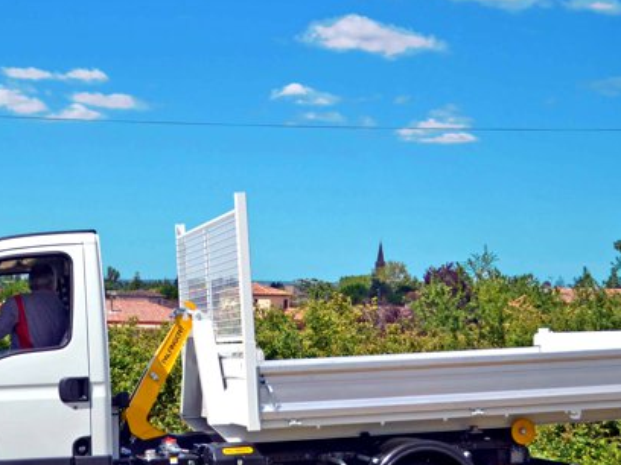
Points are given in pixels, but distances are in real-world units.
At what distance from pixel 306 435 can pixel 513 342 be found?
10.3m

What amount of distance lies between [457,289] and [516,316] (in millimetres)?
6953

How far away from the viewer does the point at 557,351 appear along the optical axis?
32.9 feet

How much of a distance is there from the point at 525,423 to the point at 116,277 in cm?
353

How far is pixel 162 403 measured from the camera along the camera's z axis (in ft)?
54.3

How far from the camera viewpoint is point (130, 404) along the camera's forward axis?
9.90 metres

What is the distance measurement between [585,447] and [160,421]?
5.56 meters

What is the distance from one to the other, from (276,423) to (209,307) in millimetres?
1374

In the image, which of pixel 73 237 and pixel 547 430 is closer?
pixel 73 237

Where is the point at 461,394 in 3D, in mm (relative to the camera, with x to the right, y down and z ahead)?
(1172, 1261, 9810)

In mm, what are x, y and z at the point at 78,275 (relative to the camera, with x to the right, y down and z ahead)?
(-1750, 328, 9323)

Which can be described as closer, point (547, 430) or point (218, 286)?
point (218, 286)

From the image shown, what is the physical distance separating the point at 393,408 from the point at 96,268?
251 centimetres

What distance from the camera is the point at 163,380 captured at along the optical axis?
10067mm

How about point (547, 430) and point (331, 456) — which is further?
point (547, 430)

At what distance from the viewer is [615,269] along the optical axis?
101 ft

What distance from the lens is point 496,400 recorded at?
389 inches

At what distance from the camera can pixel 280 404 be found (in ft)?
30.9

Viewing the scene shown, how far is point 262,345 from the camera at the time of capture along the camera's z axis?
1882 cm

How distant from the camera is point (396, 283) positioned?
39762 millimetres

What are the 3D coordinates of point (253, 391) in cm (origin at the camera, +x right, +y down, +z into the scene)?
(-42, 118, 926)
